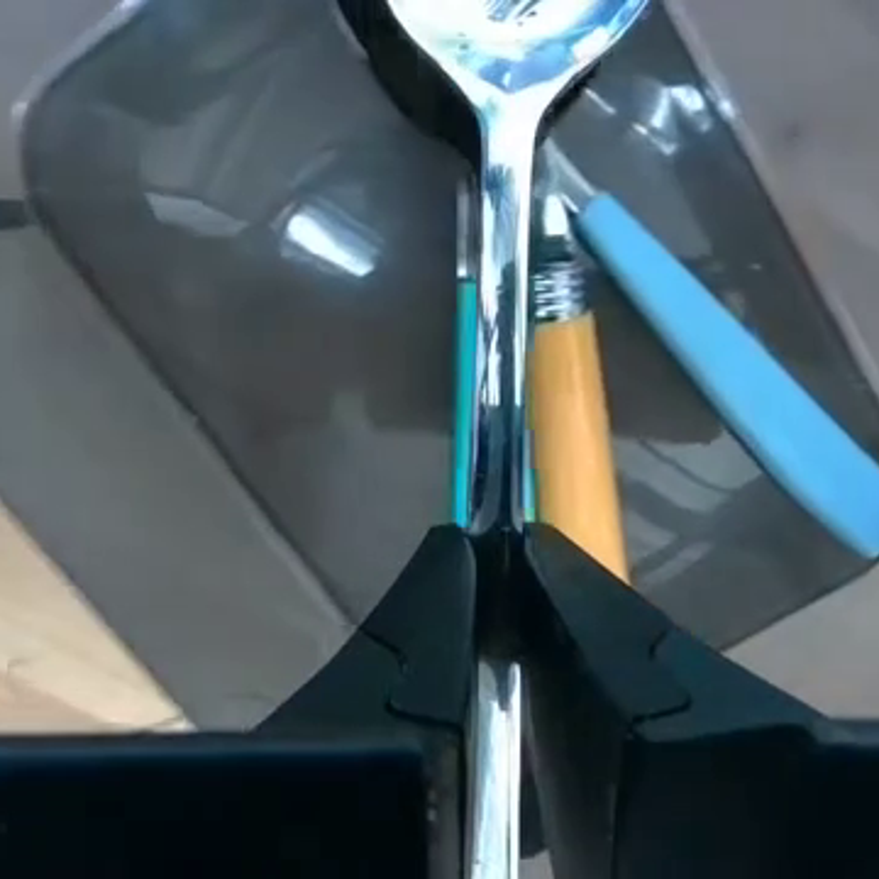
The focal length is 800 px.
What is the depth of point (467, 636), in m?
0.075
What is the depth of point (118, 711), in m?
0.190
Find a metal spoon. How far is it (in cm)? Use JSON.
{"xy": [494, 291], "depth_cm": 10.9}
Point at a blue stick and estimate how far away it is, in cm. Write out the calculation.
Pixel: (728, 367)
Endpoints: (710, 402), (766, 347)
Size in the image = √((766 − 710)² + (402 − 347)²) = 78 px
Real size ≈ 1.5 cm
Depth = focal length × real size ÷ size in the image = 800 × 1.5 ÷ 78 = 15.4 cm
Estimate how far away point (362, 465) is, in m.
0.172
